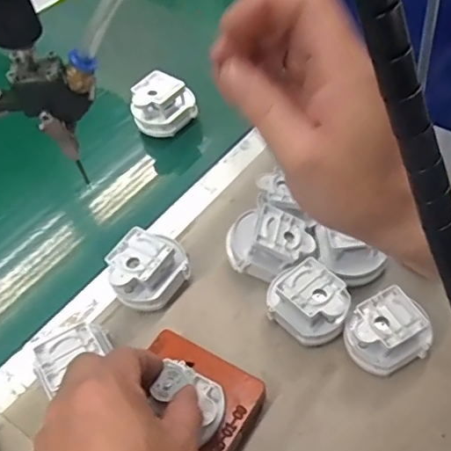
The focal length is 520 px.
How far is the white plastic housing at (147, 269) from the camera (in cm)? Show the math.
Edge pixels: (173, 238), (119, 300)
True size ~ 7.4 cm
Apparent size = sqrt((173 - 119)**2 + (300 - 238)**2) = 82 px
Distance from the camera = focal length * true size / apparent size = 520 * 7.4 / 82 = 46.9 cm
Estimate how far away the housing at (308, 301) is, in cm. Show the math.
Edge pixels: (275, 277), (340, 333)
True size ~ 7.4 cm
Apparent size = sqrt((340 - 275)**2 + (333 - 277)**2) = 86 px
Distance from the camera = focal length * true size / apparent size = 520 * 7.4 / 86 = 44.7 cm
